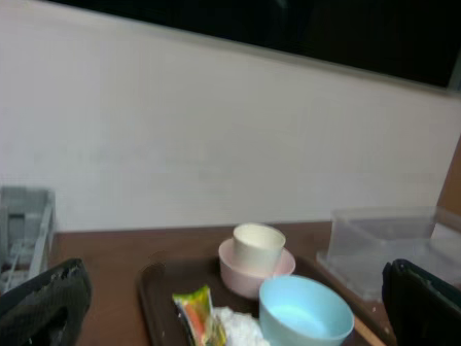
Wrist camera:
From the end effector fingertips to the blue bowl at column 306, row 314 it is 416 mm.
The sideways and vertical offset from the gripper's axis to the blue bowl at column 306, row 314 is 99 mm right and 319 mm down.
